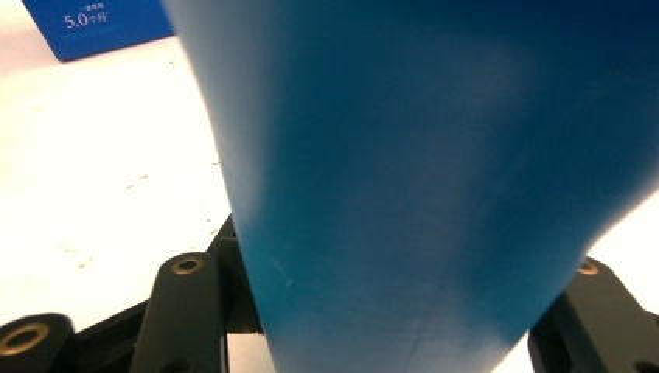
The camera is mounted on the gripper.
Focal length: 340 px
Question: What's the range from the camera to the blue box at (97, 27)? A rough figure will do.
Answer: approx. 296 millimeters

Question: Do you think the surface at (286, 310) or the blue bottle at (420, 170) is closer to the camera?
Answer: the blue bottle at (420, 170)

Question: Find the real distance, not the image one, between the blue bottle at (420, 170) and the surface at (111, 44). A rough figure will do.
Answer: approx. 367 millimeters

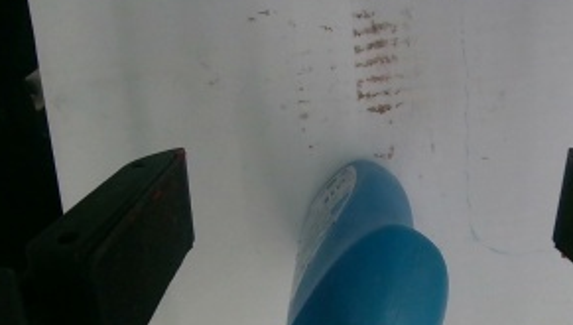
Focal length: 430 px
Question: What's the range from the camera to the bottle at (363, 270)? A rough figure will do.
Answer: approx. 156 millimeters

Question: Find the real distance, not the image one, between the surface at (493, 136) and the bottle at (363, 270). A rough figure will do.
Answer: approx. 194 millimeters

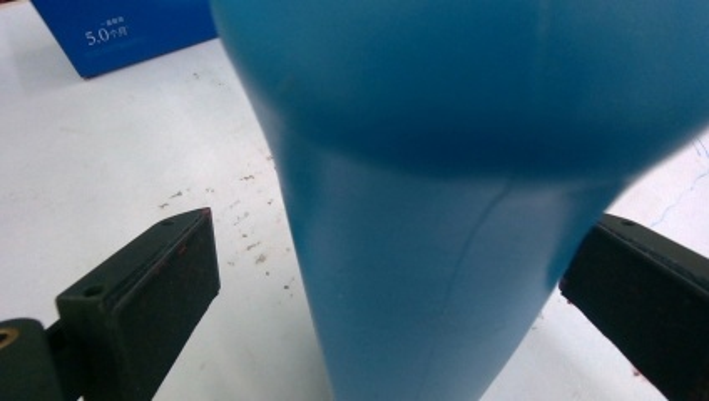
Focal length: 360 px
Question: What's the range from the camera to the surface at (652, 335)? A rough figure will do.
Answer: approx. 69 millimeters

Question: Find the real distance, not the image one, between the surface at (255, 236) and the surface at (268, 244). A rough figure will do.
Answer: approx. 10 millimeters

